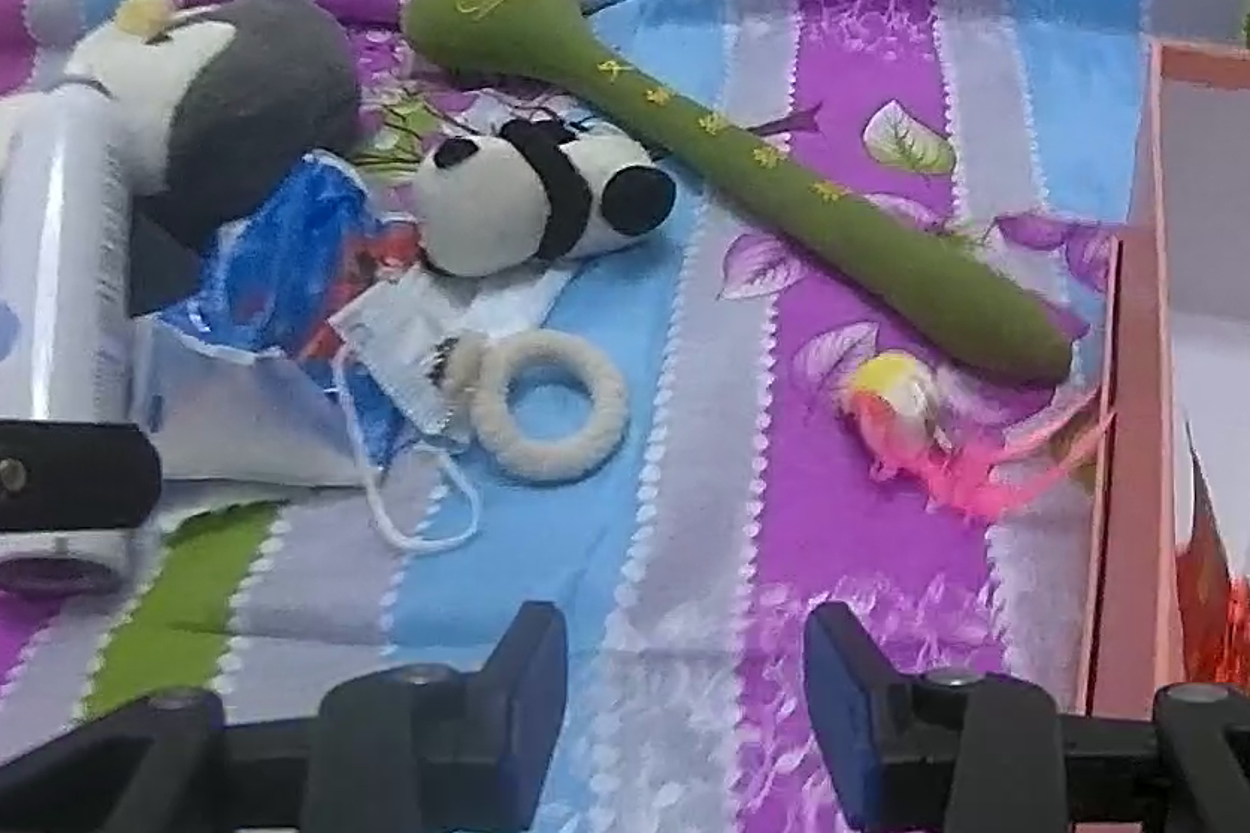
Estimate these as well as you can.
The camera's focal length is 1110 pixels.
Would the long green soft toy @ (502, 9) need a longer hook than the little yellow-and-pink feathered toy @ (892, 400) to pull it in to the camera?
yes
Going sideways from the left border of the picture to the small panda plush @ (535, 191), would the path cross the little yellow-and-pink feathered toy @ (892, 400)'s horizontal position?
no
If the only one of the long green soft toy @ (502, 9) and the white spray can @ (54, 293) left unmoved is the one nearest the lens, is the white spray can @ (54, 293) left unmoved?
yes
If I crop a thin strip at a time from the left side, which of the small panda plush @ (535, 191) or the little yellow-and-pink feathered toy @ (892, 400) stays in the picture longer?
the little yellow-and-pink feathered toy
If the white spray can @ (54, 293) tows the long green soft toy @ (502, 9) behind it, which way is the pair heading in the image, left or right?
left
